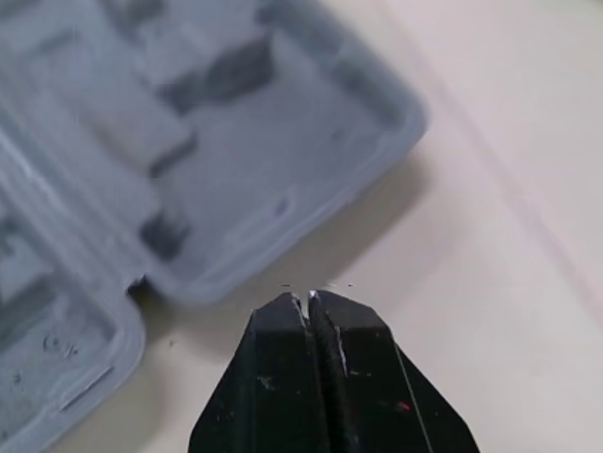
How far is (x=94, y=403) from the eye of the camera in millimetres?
131

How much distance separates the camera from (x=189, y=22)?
20.8cm

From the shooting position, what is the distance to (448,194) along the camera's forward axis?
213mm

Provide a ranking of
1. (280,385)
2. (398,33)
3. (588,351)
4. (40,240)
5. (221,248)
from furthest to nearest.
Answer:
(398,33) → (588,351) → (221,248) → (40,240) → (280,385)

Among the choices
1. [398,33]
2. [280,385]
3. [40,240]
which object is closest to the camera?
[280,385]

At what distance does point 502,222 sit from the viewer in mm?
216

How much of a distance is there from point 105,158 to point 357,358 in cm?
12.6

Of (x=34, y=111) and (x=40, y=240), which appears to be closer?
(x=40, y=240)

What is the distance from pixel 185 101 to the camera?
190mm

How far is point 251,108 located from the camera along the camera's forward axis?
0.649 feet

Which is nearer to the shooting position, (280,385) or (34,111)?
(280,385)

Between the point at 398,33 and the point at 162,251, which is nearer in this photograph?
the point at 162,251

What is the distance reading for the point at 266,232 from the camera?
6.73 inches

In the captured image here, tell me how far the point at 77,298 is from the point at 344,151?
104 mm

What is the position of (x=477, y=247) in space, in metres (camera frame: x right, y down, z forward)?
(0.063, 0.008, 0.207)

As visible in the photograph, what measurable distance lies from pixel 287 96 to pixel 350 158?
0.033 metres

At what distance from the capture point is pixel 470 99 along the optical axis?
0.796 feet

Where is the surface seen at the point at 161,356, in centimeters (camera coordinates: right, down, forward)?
(-3.9, 3.6, 15.0)

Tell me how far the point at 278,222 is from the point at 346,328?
0.099 metres

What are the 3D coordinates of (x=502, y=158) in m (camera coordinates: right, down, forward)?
(0.080, -0.027, 0.232)

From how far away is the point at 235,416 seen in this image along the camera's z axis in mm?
65

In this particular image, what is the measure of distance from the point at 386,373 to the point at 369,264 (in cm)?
11.8
